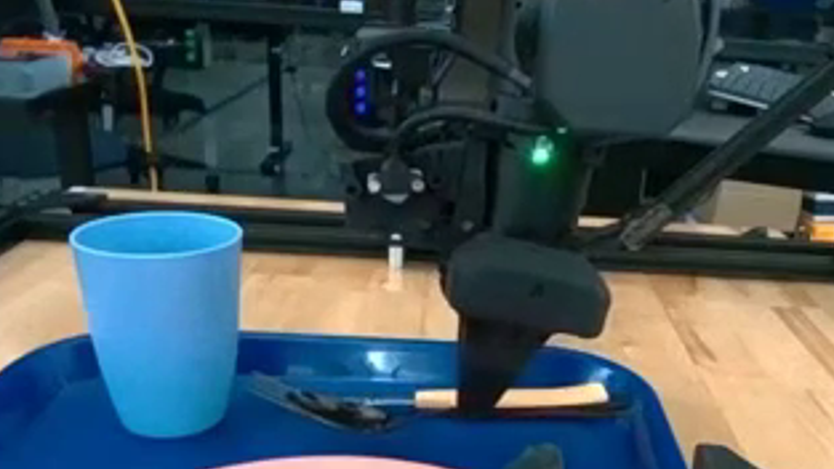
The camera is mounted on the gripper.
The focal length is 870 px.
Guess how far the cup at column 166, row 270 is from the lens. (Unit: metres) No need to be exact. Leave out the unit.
0.41
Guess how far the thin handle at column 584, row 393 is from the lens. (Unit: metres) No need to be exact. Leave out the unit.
0.51
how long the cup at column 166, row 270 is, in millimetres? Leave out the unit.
117
